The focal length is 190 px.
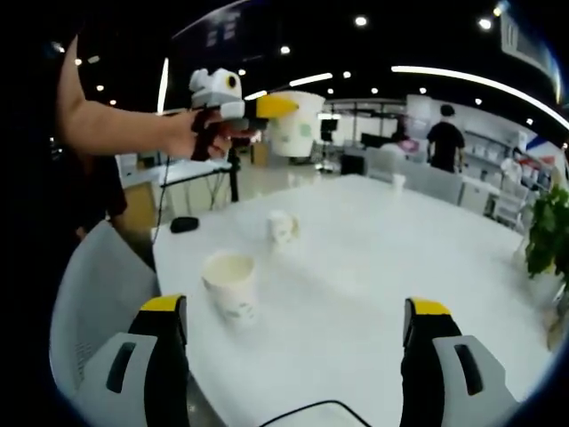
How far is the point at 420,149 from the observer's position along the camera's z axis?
265.0 centimetres

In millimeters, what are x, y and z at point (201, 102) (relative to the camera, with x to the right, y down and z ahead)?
(-139, -177, 231)

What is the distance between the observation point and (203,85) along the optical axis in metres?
0.220

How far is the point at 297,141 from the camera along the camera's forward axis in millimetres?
227

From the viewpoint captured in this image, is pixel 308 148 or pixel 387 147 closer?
pixel 308 148

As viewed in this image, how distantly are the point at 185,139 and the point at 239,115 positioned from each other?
11.0cm

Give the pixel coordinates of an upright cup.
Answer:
[229, 282]

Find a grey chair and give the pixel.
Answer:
(84,294)

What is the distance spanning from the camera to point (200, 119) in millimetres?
227

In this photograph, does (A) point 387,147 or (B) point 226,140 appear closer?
(B) point 226,140

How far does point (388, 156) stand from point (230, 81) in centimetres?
255.9

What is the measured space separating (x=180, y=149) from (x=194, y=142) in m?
0.027

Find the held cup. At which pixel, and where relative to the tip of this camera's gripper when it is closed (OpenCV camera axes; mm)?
(298,124), offset (-2, -170, 90)

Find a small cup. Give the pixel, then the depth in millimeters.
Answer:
[398, 182], 962 millimeters

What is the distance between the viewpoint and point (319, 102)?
0.213 meters

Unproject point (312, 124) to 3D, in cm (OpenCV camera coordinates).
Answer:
(2.8, -11.7, 22.1)

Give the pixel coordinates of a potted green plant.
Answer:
(549,233)

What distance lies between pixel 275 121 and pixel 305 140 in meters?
0.047

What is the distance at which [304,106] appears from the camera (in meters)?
0.208

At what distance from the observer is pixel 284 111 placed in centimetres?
20.8

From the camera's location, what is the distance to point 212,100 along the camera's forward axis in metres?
0.230
